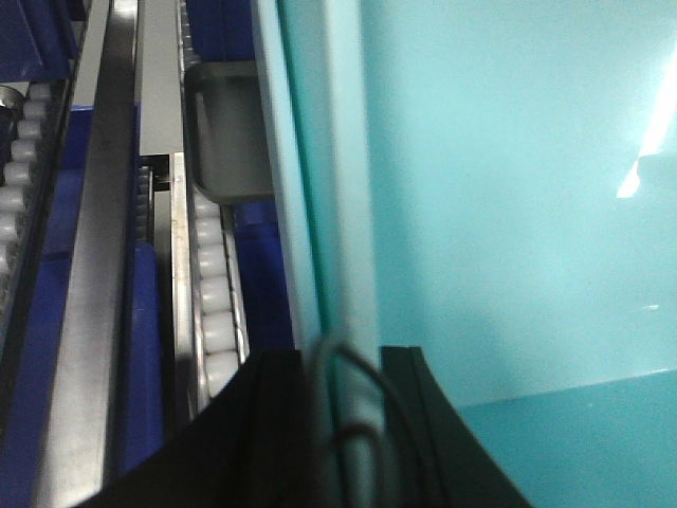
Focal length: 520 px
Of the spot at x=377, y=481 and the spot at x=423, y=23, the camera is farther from the spot at x=423, y=23.
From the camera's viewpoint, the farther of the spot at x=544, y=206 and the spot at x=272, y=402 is the spot at x=544, y=206.
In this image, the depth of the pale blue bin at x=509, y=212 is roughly 18.3 centimeters.
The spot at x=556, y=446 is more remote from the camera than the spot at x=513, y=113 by 3.8 centimeters.
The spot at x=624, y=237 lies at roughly 20.6 centimeters from the camera.
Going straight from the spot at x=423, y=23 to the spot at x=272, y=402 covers 15.9 centimeters.
